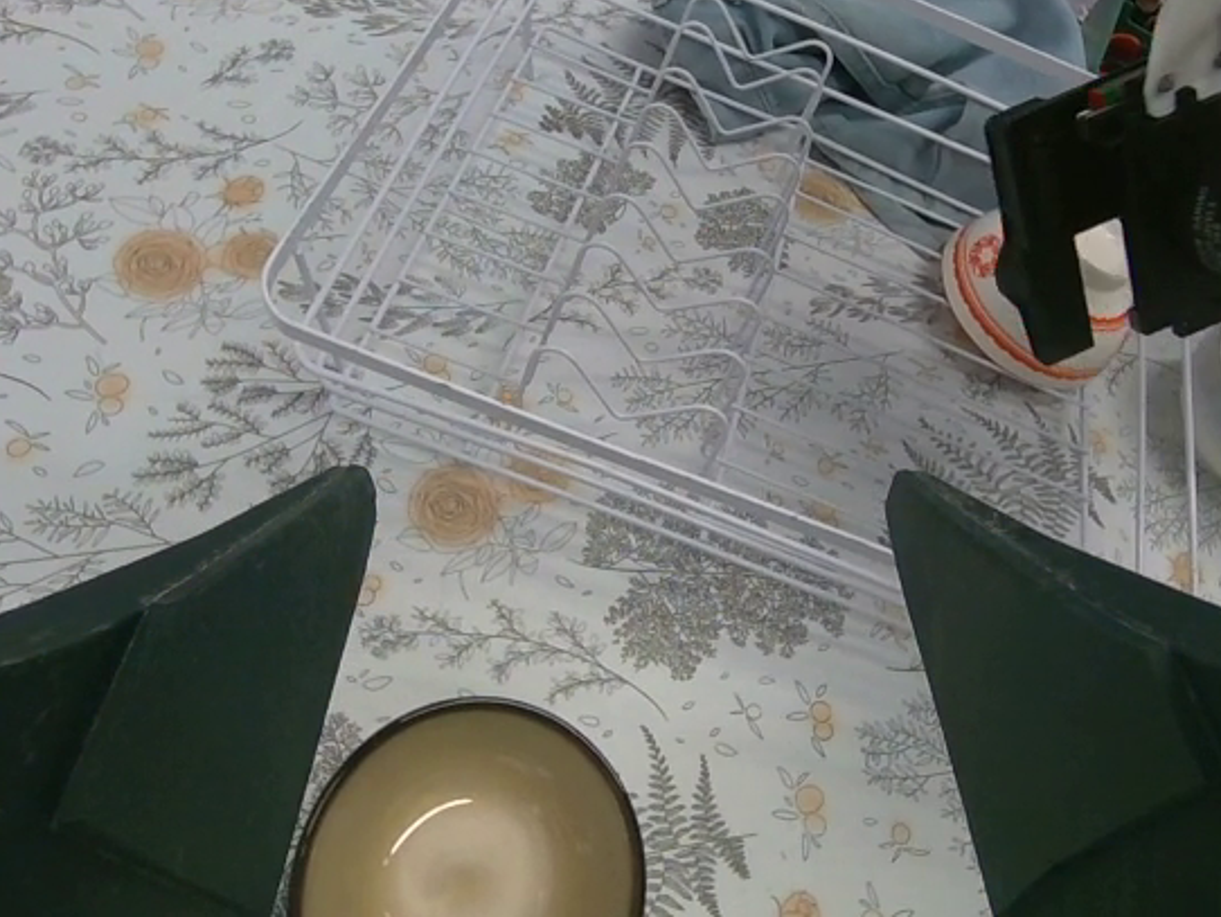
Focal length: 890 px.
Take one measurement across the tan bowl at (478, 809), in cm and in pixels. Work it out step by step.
True size ≈ 10.2 cm
Edge pixels: (318, 807), (631, 807)
Size in the image = 631 − 318 = 313 px
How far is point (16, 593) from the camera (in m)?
0.337
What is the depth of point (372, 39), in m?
0.508
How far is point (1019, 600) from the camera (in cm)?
10.1
